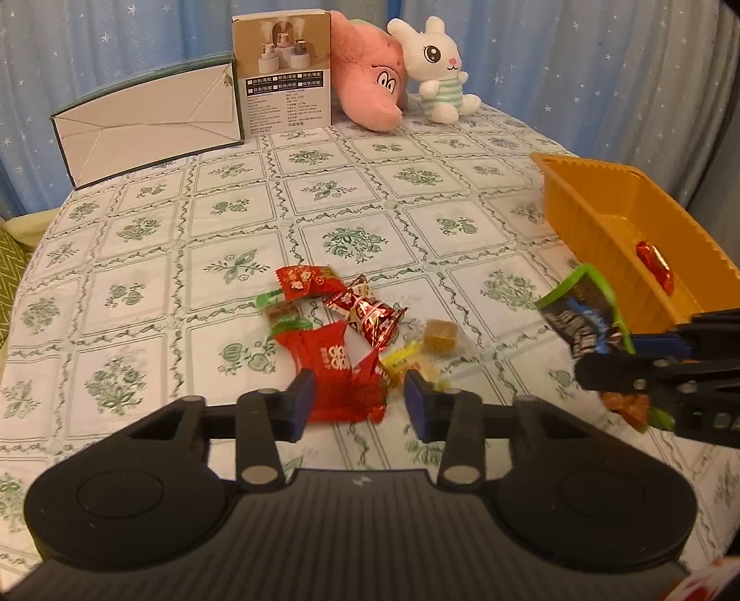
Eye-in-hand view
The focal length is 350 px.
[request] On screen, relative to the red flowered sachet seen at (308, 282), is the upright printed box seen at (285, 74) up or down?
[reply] Up
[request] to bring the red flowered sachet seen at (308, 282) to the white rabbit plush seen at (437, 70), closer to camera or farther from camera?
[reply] Farther
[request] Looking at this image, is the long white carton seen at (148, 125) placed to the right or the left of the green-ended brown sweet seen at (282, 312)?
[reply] Left
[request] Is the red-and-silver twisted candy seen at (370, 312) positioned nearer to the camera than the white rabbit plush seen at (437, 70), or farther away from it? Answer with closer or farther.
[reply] Closer
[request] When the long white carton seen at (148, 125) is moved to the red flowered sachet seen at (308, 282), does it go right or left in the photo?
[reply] Right
